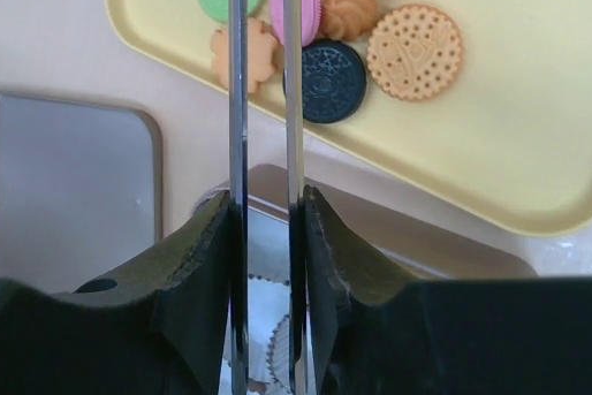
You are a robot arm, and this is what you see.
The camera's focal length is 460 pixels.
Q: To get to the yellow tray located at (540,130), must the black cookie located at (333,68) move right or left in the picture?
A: right
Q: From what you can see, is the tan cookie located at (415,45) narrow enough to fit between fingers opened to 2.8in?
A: yes
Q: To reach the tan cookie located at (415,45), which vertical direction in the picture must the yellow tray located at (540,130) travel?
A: up
